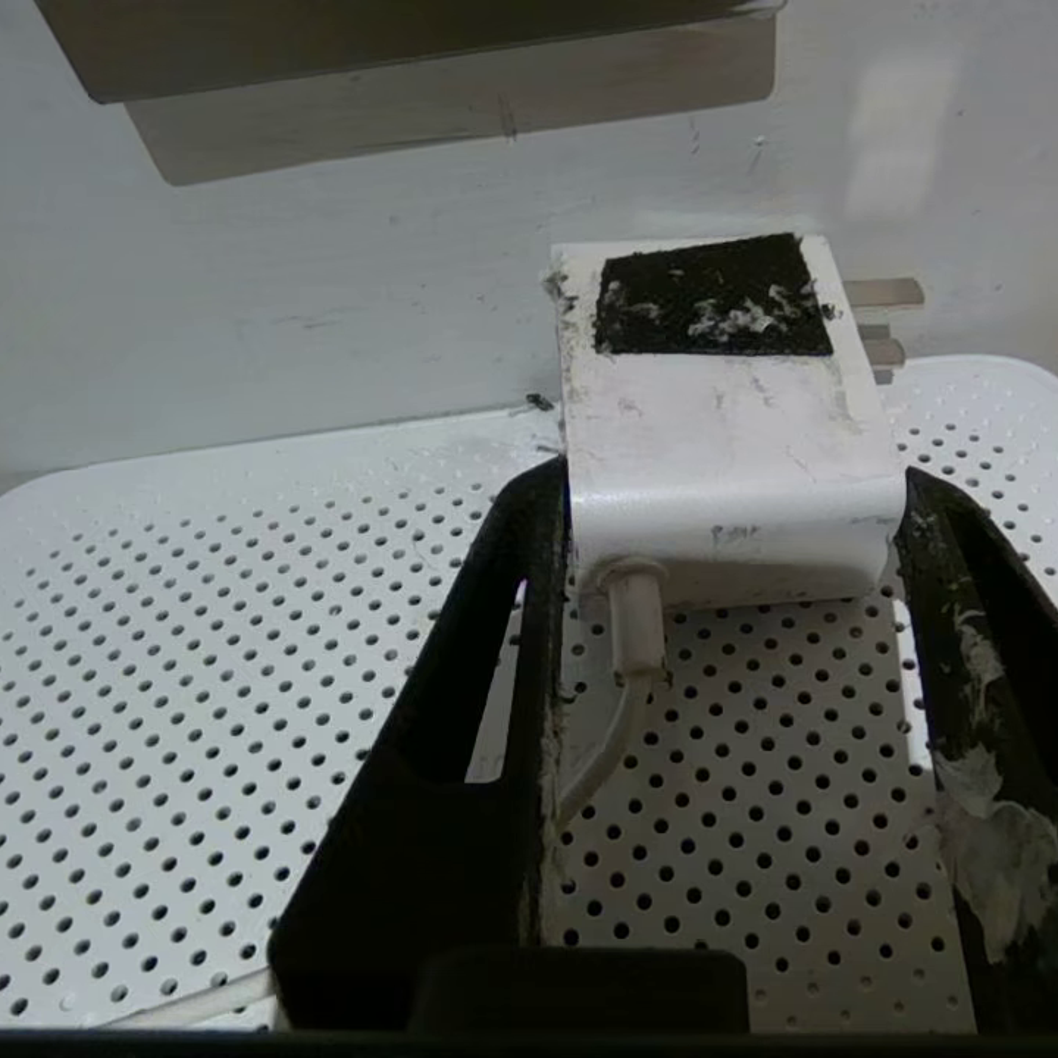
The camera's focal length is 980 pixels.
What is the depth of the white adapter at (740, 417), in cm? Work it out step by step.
True size ≈ 4.6 cm
Edges: (566, 431), (881, 407)
Size in the image = √((881 - 566)² + (431 - 407)²) = 316 px
Distance from the camera = focal length · true size / size in the image = 980 · 4.6 / 316 = 14.3 cm
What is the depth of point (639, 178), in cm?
14.8
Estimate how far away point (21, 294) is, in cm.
15.1
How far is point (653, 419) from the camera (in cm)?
13.9
